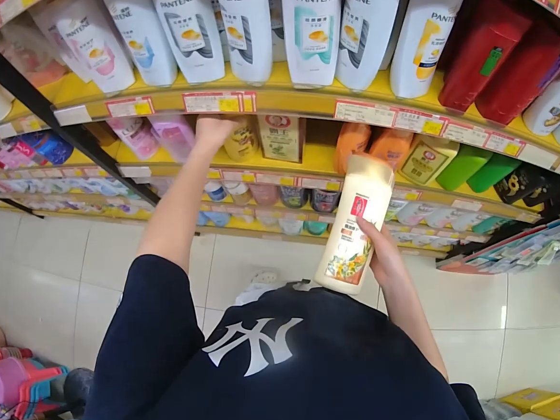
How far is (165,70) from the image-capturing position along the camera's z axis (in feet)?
1.24

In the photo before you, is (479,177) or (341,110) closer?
(341,110)

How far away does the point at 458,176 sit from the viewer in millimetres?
575

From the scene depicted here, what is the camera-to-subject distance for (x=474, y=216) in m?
0.73

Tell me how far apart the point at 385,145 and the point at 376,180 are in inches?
4.31

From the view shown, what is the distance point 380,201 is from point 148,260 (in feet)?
1.10

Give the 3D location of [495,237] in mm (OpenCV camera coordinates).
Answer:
(749, 74, 820)

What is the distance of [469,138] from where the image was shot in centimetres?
37.9

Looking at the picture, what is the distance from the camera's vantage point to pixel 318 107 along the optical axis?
410mm

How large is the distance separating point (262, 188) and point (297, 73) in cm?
49.3

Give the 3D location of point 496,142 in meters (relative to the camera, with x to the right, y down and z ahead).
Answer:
(0.345, -0.119, 0.369)

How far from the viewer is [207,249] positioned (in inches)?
54.90

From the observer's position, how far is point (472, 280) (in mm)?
1292

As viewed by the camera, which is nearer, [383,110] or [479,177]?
[383,110]

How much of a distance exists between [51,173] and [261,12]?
33.38 inches

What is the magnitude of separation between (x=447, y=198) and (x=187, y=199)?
57.5cm

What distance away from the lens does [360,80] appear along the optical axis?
1.183 ft

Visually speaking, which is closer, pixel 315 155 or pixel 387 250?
pixel 387 250

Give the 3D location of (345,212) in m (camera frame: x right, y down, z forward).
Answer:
(0.100, 0.002, 0.443)

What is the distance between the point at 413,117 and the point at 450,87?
76 millimetres

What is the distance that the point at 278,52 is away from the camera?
1.243 feet
